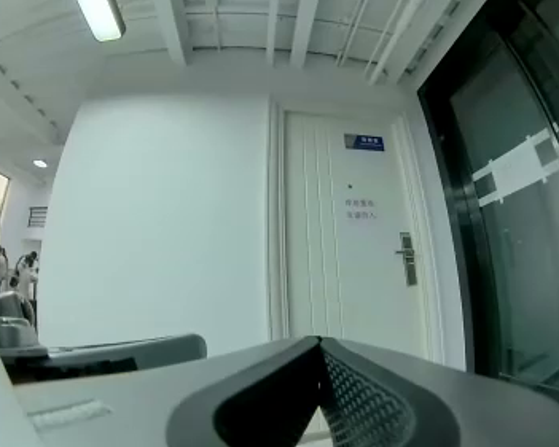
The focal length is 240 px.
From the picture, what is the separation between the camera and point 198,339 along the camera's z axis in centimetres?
16.7

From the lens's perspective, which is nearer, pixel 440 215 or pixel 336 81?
pixel 440 215

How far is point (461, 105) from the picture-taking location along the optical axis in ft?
4.183

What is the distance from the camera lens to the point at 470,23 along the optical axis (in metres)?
0.943

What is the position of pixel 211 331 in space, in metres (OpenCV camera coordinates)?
(-0.368, 0.555, 1.201)

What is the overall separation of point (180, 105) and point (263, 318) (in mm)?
1443

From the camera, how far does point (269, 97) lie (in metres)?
1.536

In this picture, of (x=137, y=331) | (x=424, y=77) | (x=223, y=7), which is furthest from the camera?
(x=424, y=77)

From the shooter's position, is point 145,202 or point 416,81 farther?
point 416,81

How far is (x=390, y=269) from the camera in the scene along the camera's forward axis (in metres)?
1.323

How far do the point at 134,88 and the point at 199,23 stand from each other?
0.664 meters

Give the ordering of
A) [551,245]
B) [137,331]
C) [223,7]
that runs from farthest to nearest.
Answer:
[223,7] → [137,331] → [551,245]

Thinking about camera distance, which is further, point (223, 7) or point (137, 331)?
point (223, 7)

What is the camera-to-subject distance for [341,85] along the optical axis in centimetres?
160.9

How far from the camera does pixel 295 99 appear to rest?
155.7 cm

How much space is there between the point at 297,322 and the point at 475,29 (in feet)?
6.941

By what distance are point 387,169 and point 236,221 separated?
1.030 metres

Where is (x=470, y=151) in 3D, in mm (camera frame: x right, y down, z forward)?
(1252, -490, 1242)

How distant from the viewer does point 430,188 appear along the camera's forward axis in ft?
4.625

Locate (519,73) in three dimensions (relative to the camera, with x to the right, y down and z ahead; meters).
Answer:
(1.243, -0.830, 0.753)

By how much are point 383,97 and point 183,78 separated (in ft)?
4.892

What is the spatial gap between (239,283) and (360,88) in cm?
161.3

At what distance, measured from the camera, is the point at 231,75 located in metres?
1.603
